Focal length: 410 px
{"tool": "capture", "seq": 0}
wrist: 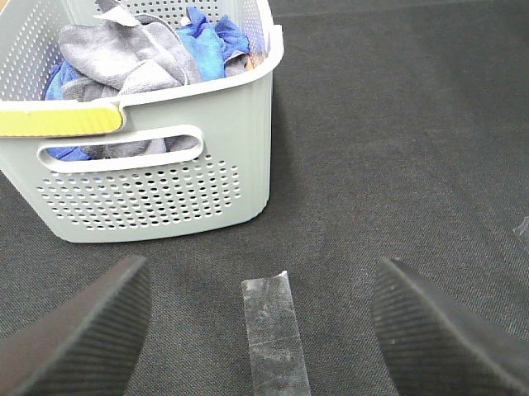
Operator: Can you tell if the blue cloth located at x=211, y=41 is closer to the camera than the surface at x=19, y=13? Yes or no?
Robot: No
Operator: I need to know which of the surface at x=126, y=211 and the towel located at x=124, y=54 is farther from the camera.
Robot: The towel located at x=124, y=54
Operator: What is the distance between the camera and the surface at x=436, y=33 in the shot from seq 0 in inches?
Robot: 26.5 in
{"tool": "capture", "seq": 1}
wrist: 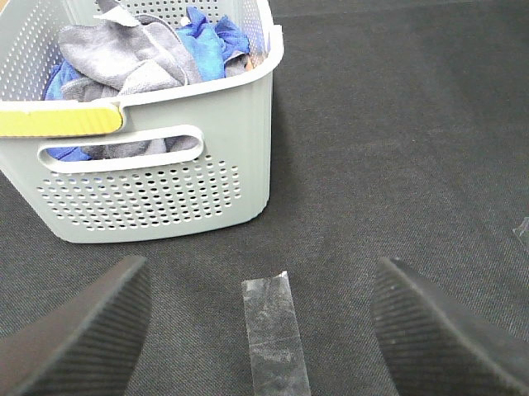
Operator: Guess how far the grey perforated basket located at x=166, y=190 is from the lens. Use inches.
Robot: 14.1 in
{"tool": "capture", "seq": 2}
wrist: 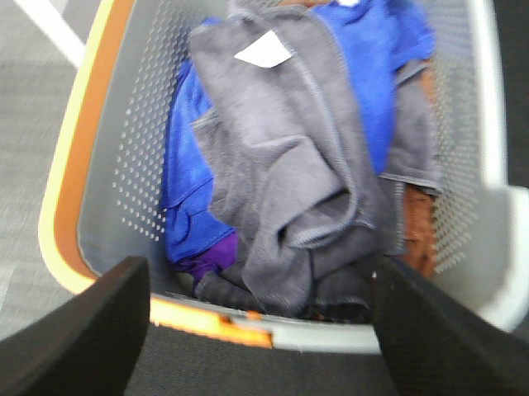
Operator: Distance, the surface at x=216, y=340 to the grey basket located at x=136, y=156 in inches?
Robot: 7.2 in
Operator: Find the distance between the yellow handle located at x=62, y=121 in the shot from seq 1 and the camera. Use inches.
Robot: 10.8 in
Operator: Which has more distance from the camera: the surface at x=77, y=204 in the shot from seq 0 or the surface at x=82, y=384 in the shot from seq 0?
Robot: The surface at x=77, y=204 in the shot from seq 0
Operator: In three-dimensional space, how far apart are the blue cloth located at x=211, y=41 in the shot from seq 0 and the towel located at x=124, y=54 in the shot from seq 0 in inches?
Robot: 6.2 in
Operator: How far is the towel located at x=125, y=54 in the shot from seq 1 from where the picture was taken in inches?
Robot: 17.5 in
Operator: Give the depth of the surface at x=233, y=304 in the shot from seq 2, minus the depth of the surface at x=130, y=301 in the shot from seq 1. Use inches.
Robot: 9.2 in
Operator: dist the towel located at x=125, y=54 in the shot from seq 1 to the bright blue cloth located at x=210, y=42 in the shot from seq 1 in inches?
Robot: 6.1 in
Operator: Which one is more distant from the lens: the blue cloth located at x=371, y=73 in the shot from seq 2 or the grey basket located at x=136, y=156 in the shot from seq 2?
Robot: The blue cloth
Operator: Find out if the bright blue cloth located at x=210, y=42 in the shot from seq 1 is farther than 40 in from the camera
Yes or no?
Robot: No
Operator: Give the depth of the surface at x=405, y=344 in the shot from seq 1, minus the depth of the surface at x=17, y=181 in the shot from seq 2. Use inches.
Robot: -47.0 in
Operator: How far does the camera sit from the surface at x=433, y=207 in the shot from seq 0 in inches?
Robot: 17.4 in
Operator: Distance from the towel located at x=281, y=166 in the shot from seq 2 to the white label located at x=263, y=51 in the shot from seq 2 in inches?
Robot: 3.6 in
